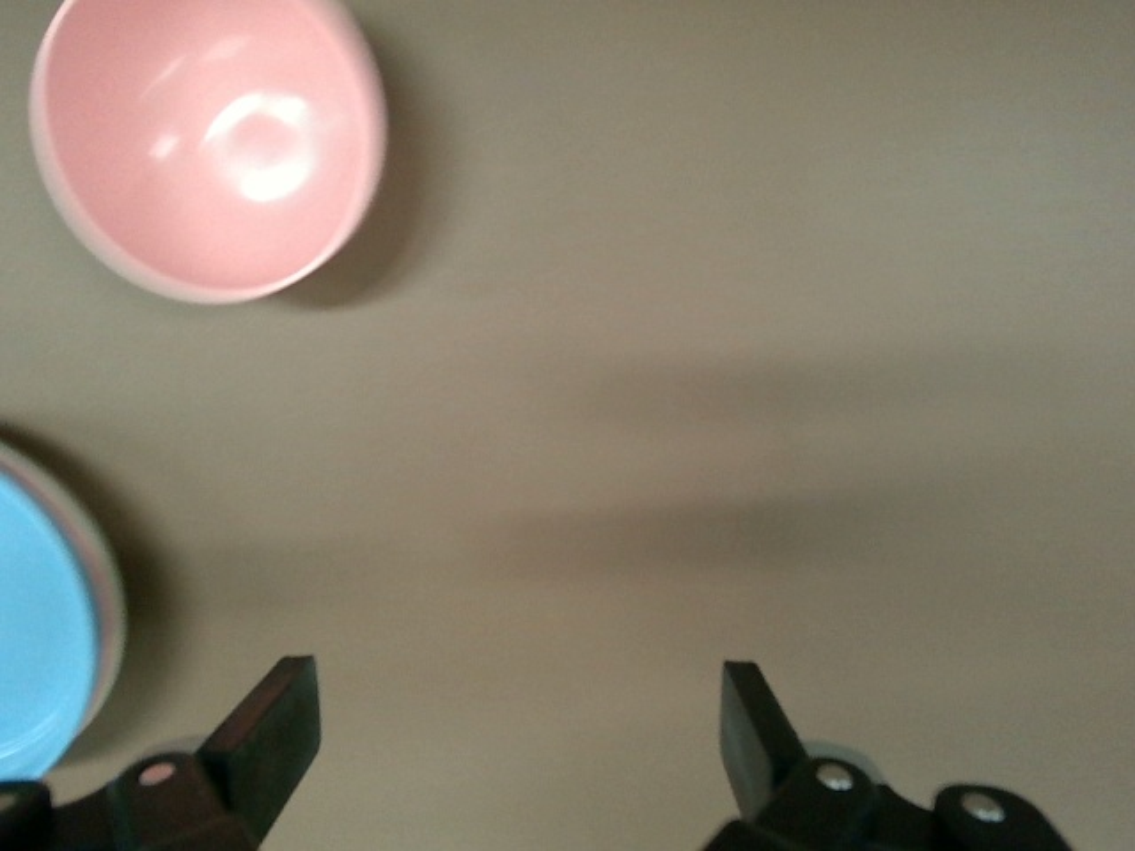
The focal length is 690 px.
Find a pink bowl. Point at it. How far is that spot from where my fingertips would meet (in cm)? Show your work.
Where the fingertips would meet: pixel (526, 678), depth ~ 16.4 cm
Pink bowl: pixel (210, 132), depth ~ 32.3 cm
Forward = object depth - fingertip depth = 32.3 - 16.4 = 15.9 cm
Right of the fingertips ~ -16.1 cm
Down from the fingertips ~ -20.1 cm
Distance = sqrt(forward**2 + right**2 + down**2) = sqrt(15.9**2 + (-16.1)**2 + (-20.1)**2) = 30.3 cm
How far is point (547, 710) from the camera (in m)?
0.390
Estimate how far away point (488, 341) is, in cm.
35.0
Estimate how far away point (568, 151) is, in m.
0.333
